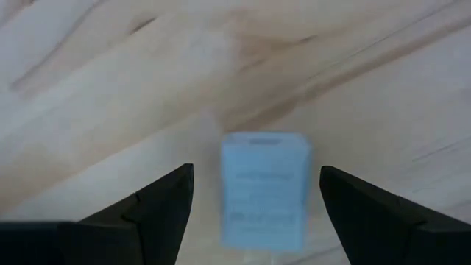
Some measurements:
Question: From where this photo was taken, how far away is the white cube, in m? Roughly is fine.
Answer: It's about 0.09 metres away.

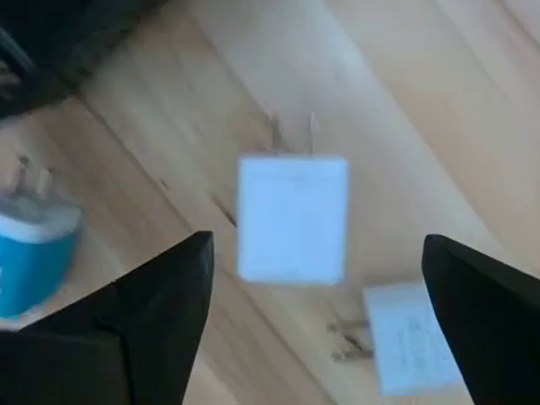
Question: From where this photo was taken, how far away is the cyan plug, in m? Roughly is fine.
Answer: It's about 0.14 metres away.

